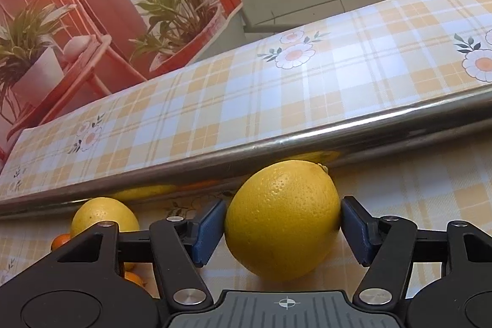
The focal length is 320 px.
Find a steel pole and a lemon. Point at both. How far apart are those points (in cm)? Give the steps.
Steel pole: pixel (339, 130), depth ≈ 18.3 cm
Lemon: pixel (283, 221), depth ≈ 11.8 cm
Gap across the image ≈ 4.8 cm
Depth gap = 18.3 − 11.8 = 6.5 cm
Distance = √(gap across the image² + depth gap²) = √(4.8² + 6.5²) = 8.1 cm
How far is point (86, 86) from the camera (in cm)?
68.5
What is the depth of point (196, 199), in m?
0.221
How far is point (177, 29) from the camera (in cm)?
90.0
